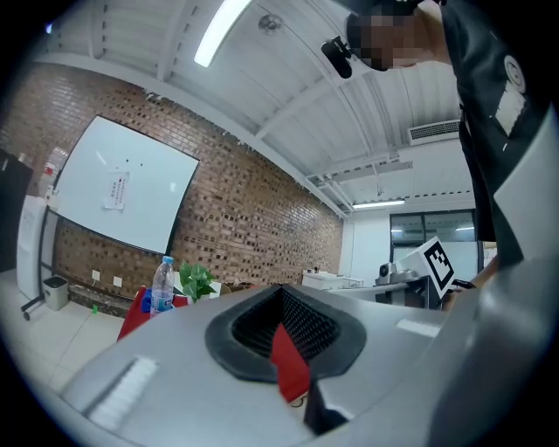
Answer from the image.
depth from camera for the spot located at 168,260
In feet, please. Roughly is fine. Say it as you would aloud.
one foot
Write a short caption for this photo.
Fisheye view of a brick-walled workspace
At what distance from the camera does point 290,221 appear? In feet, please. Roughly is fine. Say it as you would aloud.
eight feet
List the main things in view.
A whiteboard, a brick wall, a plastic bottle, a green plant, a black mesh container, a person in a dark shirt, a black-and-white marker and ceiling lights are in view.
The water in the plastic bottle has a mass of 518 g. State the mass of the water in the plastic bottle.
518 g
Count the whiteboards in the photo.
One whiteboard
